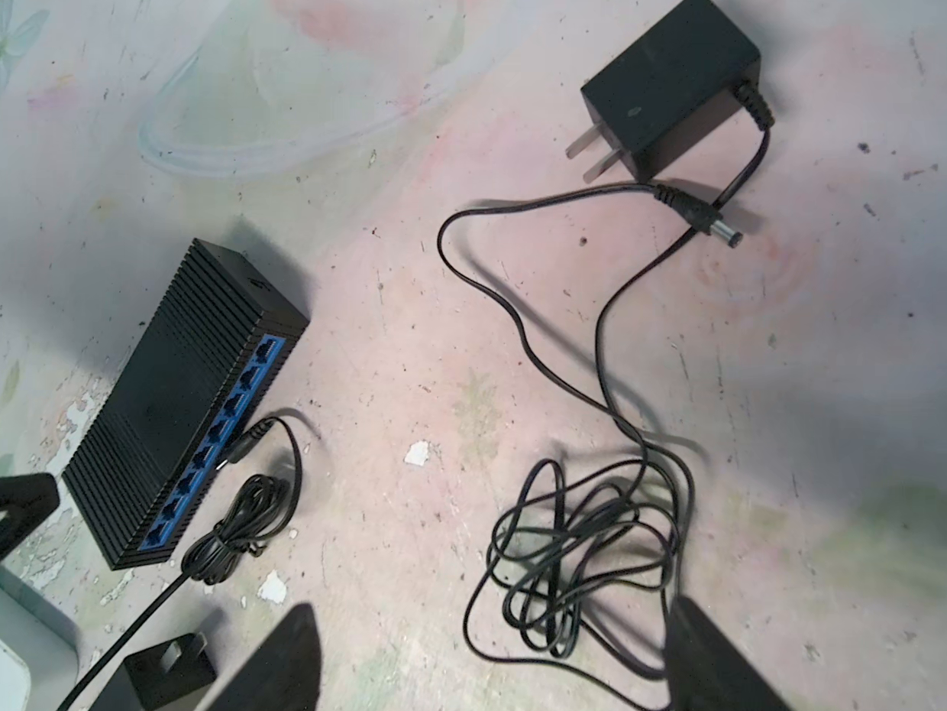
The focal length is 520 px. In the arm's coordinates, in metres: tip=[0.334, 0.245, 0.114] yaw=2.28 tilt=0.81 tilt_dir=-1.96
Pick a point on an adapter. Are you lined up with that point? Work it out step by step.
Adapter: pixel (671, 74)
Going straight down, the gripper lands at: (601, 548)
Error right in the picture: about 0.039 m
Error up in the picture: about 0.147 m
Picture right, in the arm's axes = (cos(yaw), sin(yaw)) = (cos(2.28), sin(2.28)) = (-0.651, 0.759)
Picture up, in the arm's axes = (-sin(yaw), cos(yaw)) = (-0.759, -0.651)
Move = error right * picture right + error up * picture up = 0.039 * (-0.651, 0.759) + 0.147 * (-0.759, -0.651) = (-0.137, -0.066) m
Target = tip + move = (0.334, 0.245) + (-0.137, -0.066) = (0.197, 0.179) m
Length of the move = sqrt((-0.137)^2 + (-0.066)^2) = 0.152 m
Lined up (within 0.02 m)? 0.152 >= 0.02, so no
